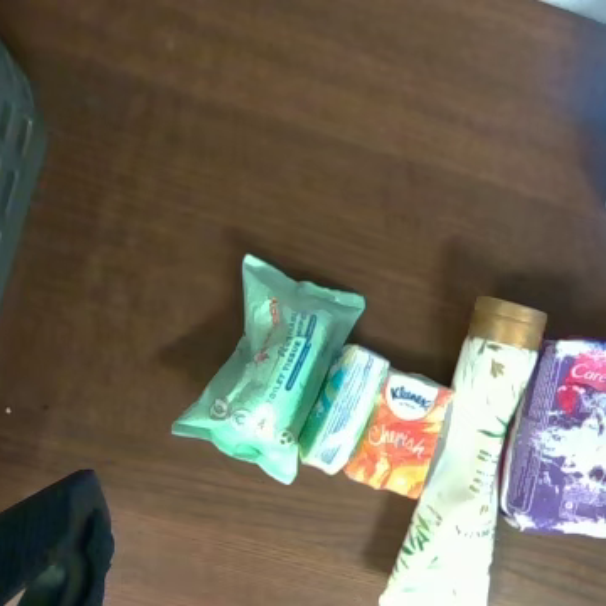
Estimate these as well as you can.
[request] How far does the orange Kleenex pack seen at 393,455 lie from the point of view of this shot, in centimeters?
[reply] 34.6 centimeters
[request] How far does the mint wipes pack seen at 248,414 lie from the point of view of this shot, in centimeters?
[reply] 31.9 centimeters
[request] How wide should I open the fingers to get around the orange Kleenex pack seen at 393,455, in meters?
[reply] 0.046 meters
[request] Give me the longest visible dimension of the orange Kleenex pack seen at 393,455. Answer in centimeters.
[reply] 7.4 centimeters
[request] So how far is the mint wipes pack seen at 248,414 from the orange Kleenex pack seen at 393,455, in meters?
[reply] 0.094 meters
